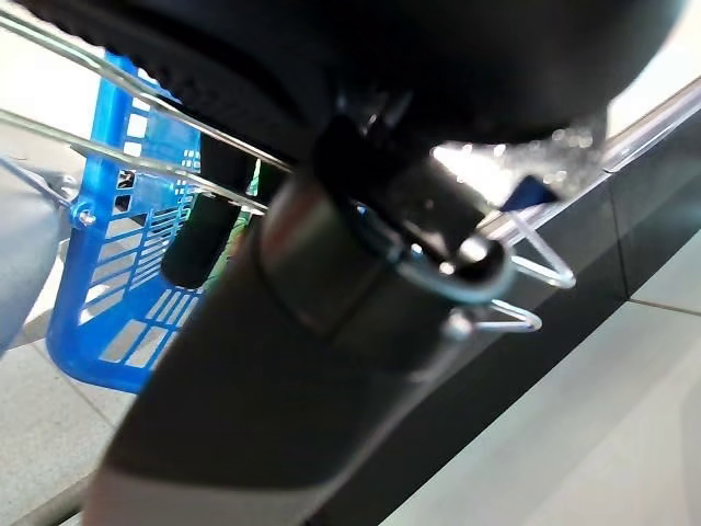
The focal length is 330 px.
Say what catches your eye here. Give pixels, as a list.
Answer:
- blue basket wall (110,274)

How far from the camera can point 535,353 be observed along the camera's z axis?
61.8 cm

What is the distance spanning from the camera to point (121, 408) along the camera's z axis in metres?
0.470

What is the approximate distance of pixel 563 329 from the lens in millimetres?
636
